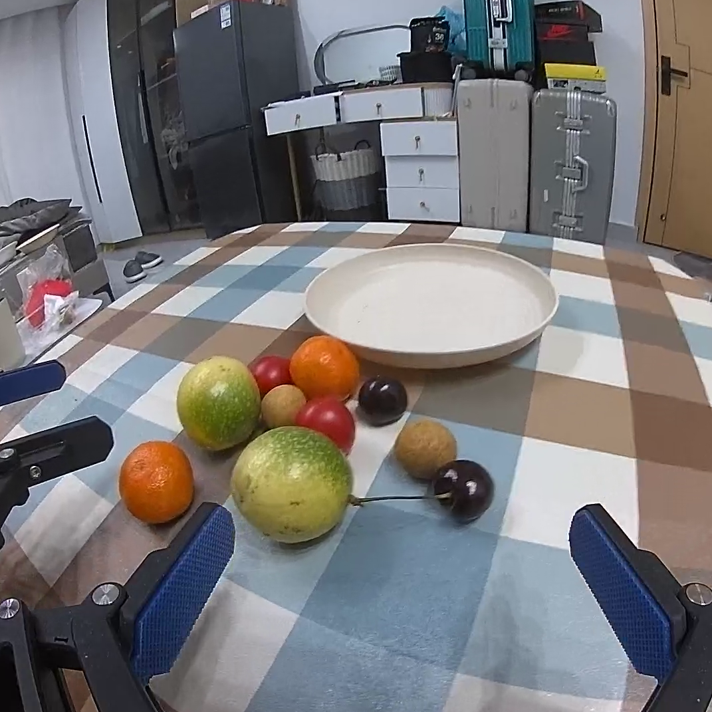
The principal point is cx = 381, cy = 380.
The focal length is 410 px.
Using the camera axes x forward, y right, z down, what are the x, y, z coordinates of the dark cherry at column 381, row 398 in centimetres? (28.5, -1.5, 0.3)
